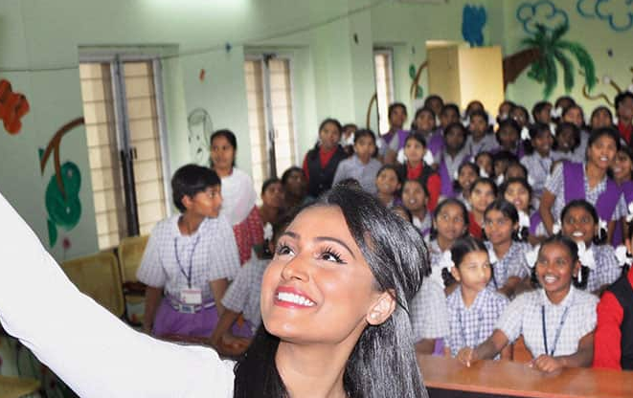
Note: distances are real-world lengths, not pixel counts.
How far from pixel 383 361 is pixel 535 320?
8.18 feet

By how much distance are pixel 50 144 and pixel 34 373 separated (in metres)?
1.34

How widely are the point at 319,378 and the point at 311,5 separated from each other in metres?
7.61

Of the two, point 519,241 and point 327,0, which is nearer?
point 519,241

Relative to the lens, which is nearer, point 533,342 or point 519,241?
point 533,342

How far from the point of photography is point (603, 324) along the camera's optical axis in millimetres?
3388

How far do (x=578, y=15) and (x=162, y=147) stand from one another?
7999mm

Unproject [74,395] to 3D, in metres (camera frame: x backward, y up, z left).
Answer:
(-5.11, -1.12, 1.38)

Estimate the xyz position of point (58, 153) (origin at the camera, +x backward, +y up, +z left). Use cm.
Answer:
(-543, 27, 155)

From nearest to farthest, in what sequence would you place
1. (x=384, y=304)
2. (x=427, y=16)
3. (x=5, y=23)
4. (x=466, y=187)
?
(x=384, y=304) → (x=5, y=23) → (x=466, y=187) → (x=427, y=16)

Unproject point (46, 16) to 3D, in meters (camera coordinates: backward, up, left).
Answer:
(-5.63, 1.13, 1.67)

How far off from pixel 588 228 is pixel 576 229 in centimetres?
6

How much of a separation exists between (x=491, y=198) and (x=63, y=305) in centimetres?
476

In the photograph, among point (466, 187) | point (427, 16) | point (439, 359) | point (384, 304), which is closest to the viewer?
point (384, 304)

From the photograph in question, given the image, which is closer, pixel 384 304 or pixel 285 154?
pixel 384 304

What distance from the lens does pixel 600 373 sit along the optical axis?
3.12m

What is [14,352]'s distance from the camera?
198 inches

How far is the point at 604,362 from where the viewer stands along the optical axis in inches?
133

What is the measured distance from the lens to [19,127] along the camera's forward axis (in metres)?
4.91

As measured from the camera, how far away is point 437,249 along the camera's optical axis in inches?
194

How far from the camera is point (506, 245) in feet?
15.4

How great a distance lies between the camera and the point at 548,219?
580 cm

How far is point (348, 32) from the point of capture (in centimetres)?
878
